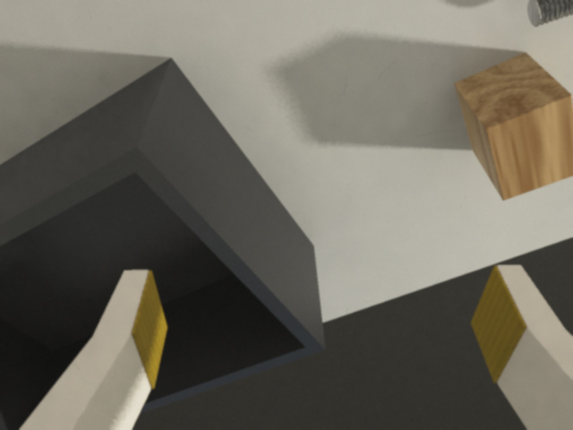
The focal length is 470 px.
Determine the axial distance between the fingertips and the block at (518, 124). about 3.7 inches
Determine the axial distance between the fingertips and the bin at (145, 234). about 5.3 inches
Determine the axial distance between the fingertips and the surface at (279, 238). about 4.1 inches
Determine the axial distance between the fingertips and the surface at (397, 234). about 5.5 inches
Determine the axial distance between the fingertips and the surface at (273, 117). about 5.4 inches
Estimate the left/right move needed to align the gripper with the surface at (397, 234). 2.5 inches right
